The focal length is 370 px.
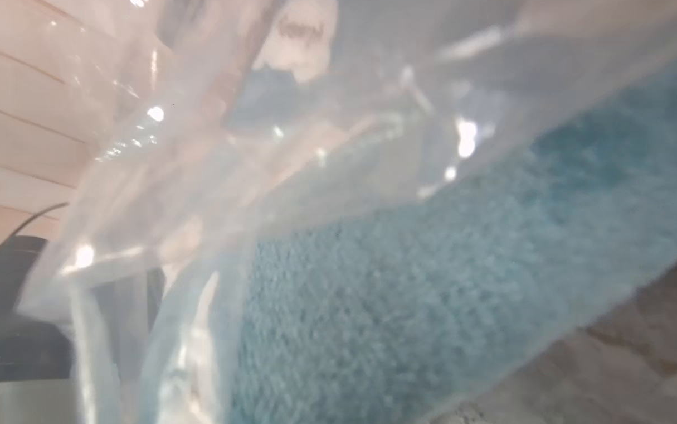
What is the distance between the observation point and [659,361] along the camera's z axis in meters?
0.14

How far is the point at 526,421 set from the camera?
0.15 meters

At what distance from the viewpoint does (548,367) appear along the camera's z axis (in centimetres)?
15.1

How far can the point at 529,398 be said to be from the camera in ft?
0.50

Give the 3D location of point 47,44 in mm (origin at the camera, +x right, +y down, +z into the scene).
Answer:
(-339, -184, 370)

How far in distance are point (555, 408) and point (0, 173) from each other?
23.64 inches

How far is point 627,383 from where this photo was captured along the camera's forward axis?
13.9cm

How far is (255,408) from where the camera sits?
0.08 m

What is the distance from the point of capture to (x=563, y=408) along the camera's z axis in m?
0.15

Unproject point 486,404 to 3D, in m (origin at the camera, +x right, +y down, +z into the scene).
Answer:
(0.052, 0.067, 0.158)

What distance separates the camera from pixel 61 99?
412mm

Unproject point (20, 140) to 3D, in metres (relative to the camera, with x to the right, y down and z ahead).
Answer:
(-0.415, -0.087, 0.409)

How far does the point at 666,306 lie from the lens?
0.449 ft
